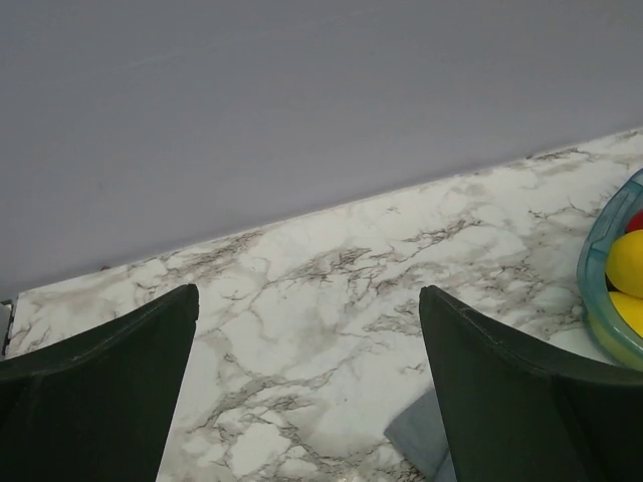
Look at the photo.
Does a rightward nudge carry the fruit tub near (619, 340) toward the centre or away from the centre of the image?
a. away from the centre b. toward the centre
a. away from the centre
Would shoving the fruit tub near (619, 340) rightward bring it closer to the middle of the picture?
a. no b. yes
a. no
